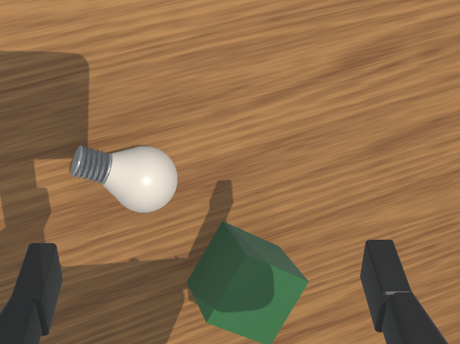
Operator: Give me the side offset to the block, measured from the fingertips. (in cm)
Robot: Right by 1.6 centimeters.
Operator: Along the gripper's forward direction, how far do the fingertips have left to the bulb? (in cm)
Robot: 9.3 centimeters.
Operator: Tell me the sideways offset of the bulb relative to the end effector. (in cm)
Robot: Left by 3.3 centimeters.
Operator: Figure out whether pixel (125, 325) lies left or right of the hand.
Robot: Left.
